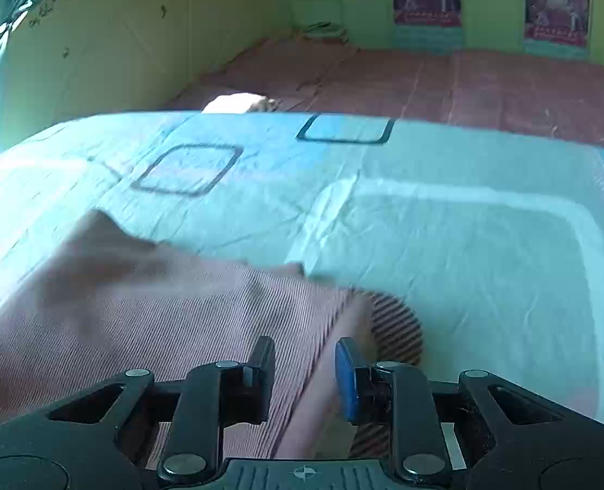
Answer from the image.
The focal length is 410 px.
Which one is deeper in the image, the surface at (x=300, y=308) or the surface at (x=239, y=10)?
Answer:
The surface at (x=239, y=10).
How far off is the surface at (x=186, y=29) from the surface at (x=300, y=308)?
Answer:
1.39 metres.
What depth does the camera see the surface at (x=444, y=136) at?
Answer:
0.41 metres.
